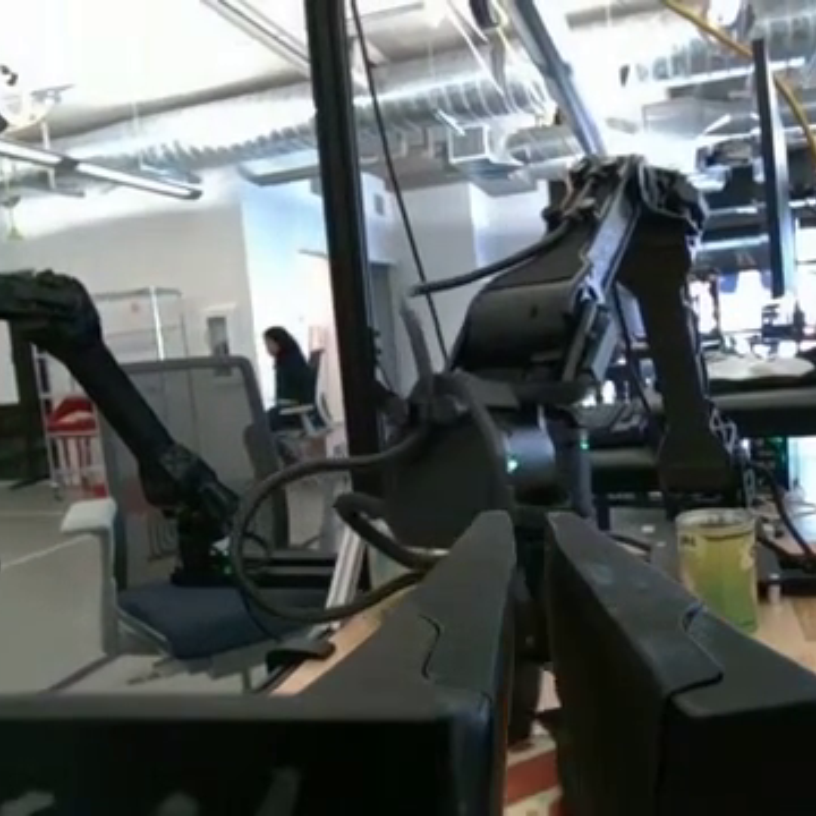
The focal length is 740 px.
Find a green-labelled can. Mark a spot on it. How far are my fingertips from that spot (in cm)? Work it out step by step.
Where the fingertips would meet: at (535, 539), depth ≈ 10.9 cm
Green-labelled can: at (715, 531), depth ≈ 62.7 cm
Ahead = object depth − fingertip depth = 62.7 − 10.9 = 51.8 cm
Right of the fingertips ≈ 20.3 cm
Down from the fingertips ≈ 8.1 cm
Distance = √(ahead² + right² + down²) = √(51.8² + 20.3² + 8.1²) = 56.2 cm
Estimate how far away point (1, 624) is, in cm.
311.6
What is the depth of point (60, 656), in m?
2.748
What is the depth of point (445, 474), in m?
0.320
